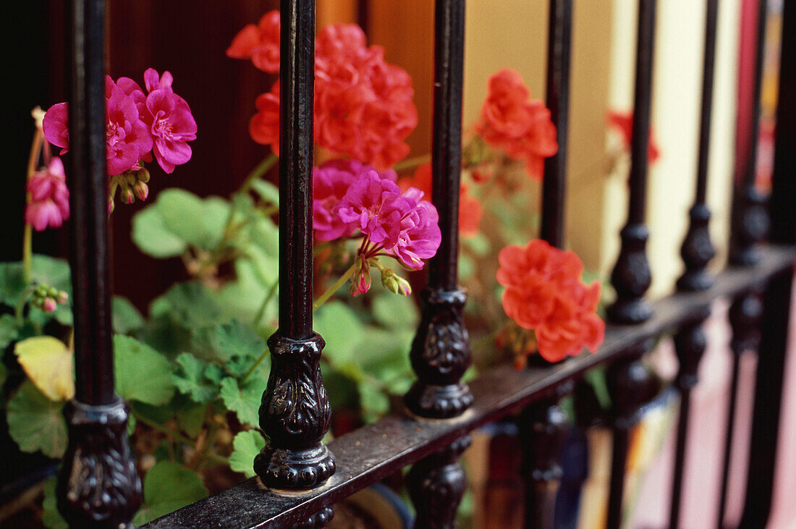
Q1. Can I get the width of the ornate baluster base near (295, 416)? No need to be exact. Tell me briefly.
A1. Somewhere near 4 cm.

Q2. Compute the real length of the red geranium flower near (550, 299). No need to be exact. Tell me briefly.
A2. Estimated 8 cm.

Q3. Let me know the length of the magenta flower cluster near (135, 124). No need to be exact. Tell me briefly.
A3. Probably 8 cm.

